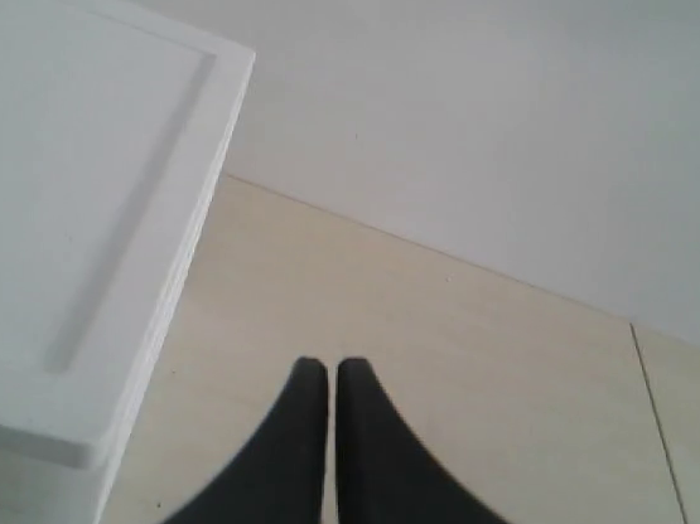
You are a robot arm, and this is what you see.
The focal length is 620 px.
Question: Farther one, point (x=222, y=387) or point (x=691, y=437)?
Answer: point (x=691, y=437)

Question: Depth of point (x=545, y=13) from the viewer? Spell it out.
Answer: forty-seven centimetres

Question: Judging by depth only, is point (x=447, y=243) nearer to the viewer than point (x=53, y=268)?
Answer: no

